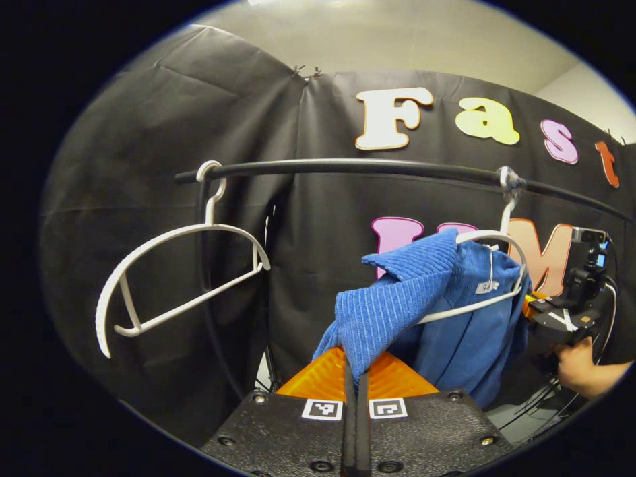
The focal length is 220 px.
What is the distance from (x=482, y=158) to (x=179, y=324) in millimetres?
960

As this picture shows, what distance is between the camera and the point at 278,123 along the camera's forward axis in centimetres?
65.4

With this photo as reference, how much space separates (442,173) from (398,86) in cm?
70.4

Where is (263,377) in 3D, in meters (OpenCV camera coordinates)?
(-0.263, 0.658, 0.715)

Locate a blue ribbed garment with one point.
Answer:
(436, 300)

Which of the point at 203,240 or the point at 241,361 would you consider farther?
the point at 241,361

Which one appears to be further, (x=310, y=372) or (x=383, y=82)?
(x=383, y=82)

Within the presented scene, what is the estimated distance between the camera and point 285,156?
2.223 feet

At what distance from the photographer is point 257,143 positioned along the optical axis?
0.595 meters

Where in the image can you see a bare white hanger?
(174, 280)

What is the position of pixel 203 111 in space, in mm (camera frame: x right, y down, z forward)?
(-316, -366, 404)

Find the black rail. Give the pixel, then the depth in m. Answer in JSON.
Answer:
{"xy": [362, 167], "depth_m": 0.204}

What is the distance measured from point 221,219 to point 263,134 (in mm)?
336

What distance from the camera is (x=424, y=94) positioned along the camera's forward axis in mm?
527

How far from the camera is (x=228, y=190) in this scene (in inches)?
21.51

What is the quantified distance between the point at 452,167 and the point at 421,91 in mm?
658

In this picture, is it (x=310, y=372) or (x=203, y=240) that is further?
(x=203, y=240)

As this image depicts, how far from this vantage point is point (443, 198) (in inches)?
20.34

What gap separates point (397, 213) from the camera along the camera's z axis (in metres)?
0.572

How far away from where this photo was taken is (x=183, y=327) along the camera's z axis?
39.3 centimetres
